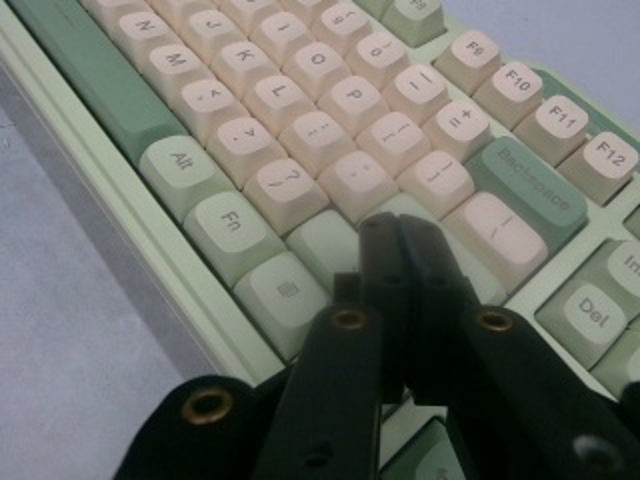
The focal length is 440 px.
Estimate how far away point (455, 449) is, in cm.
7.9
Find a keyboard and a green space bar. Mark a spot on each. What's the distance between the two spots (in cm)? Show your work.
Keyboard: at (259, 121), depth ≈ 13.3 cm
Green space bar: at (129, 109), depth ≈ 12.3 cm
Gap in the image plane ≈ 3.5 cm
Depth gap = 13.3 - 12.3 = 1.0 cm
Distance = sqrt(gap in the image plane^2 + depth gap^2) = sqrt(3.5^2 + 1.0^2) = 3.6 cm
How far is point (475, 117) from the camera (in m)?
0.136
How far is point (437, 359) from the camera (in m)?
0.079
